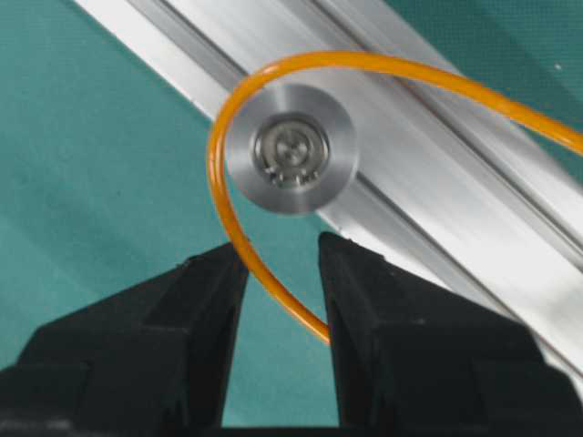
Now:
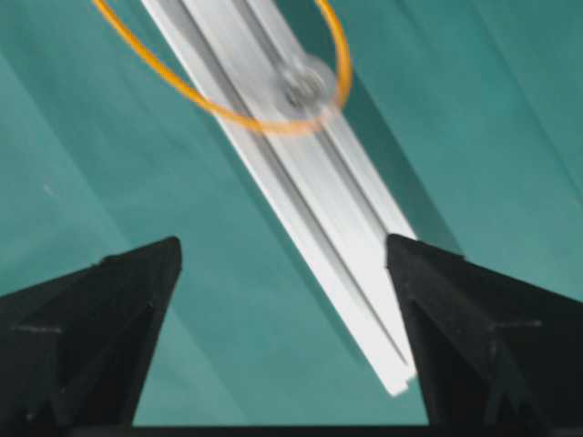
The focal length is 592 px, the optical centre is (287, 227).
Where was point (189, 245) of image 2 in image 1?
out of view
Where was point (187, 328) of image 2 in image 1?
out of view
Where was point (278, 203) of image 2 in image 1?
out of view
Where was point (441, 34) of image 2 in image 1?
out of view
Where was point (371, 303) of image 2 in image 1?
out of view
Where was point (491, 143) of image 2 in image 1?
out of view
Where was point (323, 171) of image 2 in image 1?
out of view
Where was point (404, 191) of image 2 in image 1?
out of view
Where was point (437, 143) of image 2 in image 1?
out of view
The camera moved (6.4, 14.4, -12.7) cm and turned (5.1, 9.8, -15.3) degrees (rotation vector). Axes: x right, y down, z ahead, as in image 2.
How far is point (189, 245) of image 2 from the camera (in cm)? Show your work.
In image 1: out of view, so can't triangulate
Depth ~ 35.7 cm
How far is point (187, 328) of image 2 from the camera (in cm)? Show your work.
In image 1: out of view, so can't triangulate
Depth ~ 36.4 cm
